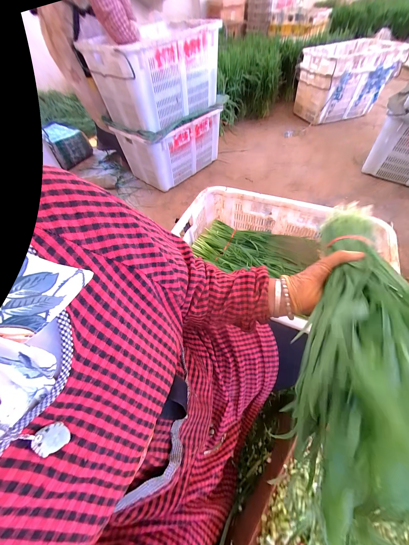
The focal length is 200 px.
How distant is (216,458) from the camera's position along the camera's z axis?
16.44 inches

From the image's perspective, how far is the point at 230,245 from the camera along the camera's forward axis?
2.870 feet

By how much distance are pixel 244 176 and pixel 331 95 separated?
3.683ft

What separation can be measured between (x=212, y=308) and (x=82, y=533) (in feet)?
0.85

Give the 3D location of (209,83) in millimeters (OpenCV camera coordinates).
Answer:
(29, -1182, 1237)

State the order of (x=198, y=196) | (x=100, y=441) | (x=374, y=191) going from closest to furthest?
(x=100, y=441), (x=198, y=196), (x=374, y=191)

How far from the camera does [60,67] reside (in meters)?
1.13

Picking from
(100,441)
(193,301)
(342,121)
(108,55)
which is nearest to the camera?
(100,441)

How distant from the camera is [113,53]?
2.970 feet

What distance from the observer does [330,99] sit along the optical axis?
1.71m

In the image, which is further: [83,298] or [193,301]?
[193,301]

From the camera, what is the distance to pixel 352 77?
1613mm

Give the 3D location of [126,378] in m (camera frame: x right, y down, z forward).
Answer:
(-0.076, 0.103, 0.193)

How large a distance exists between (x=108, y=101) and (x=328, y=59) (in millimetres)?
1775

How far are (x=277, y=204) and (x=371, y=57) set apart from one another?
186.9 centimetres

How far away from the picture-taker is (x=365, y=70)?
5.317 feet

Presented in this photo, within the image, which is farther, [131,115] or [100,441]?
[131,115]

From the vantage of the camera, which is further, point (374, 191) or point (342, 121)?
point (342, 121)

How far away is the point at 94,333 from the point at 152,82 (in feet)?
4.58

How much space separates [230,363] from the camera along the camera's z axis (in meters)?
0.43

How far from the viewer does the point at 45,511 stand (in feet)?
0.48

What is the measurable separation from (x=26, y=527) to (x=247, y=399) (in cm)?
40.1

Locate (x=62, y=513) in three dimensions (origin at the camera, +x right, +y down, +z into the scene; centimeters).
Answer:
(-11.1, 18.8, 15.5)
